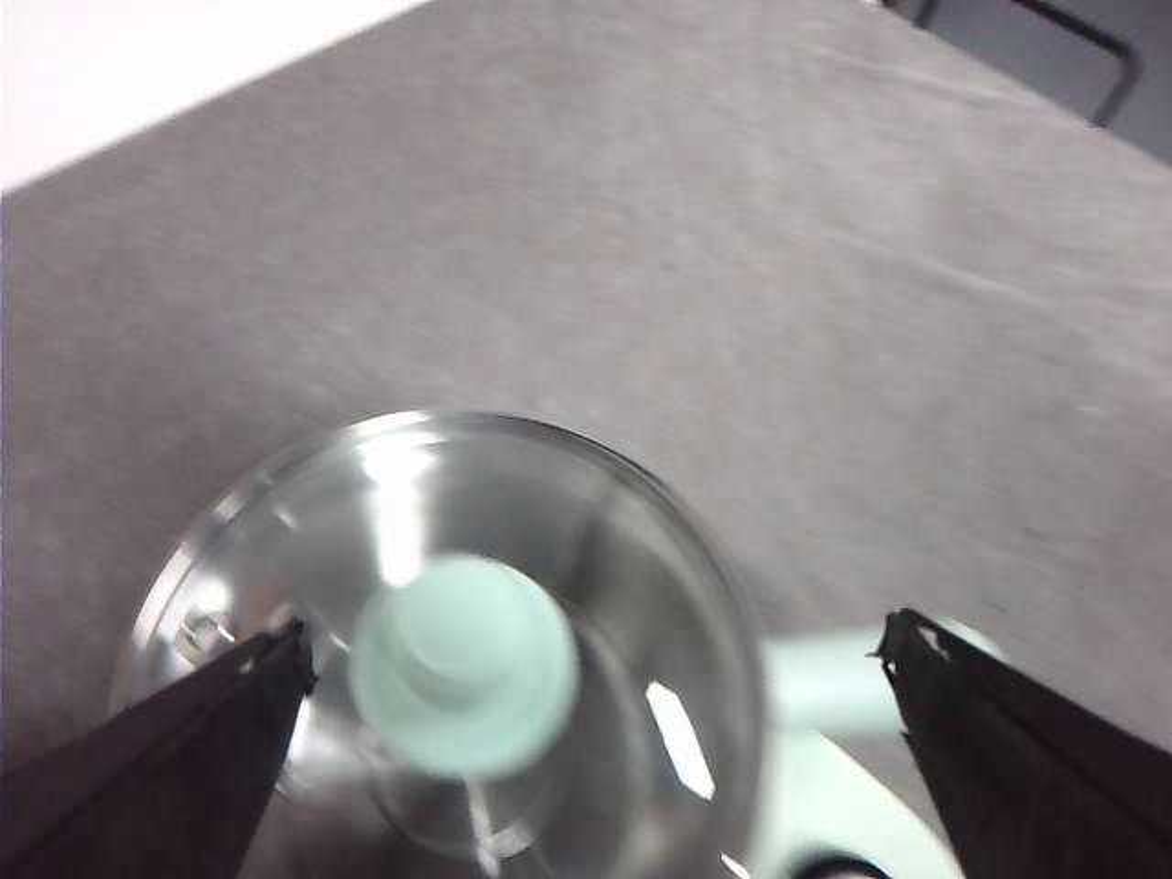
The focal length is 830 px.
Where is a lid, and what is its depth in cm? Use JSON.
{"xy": [535, 704], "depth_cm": 18.7}
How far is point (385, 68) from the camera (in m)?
0.565
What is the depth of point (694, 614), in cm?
22.8
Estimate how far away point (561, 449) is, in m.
0.243
